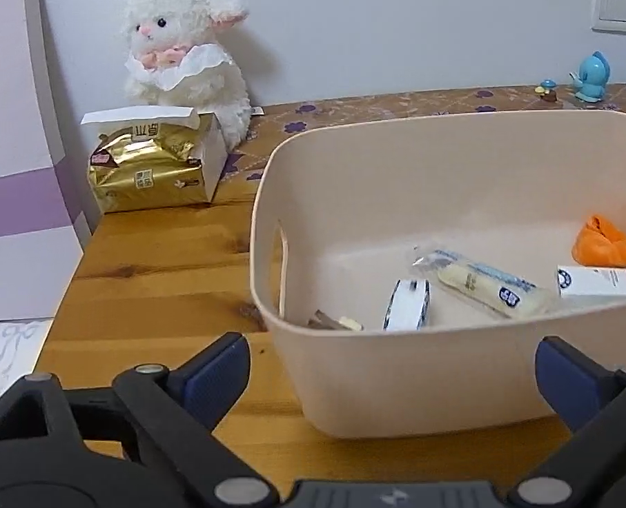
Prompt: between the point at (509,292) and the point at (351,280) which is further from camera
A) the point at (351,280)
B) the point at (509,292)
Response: A

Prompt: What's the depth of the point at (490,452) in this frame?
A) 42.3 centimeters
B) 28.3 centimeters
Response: B

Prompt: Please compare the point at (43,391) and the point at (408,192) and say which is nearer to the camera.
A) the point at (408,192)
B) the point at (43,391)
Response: B

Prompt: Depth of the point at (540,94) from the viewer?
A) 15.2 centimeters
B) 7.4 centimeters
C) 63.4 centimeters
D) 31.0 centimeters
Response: C

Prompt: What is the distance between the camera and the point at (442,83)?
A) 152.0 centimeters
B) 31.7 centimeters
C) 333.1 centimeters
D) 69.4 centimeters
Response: D

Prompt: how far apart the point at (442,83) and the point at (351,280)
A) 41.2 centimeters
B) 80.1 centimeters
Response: A

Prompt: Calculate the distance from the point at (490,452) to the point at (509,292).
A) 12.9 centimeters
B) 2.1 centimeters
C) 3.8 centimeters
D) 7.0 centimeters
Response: A

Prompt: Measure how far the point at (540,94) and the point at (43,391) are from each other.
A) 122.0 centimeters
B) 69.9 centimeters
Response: B

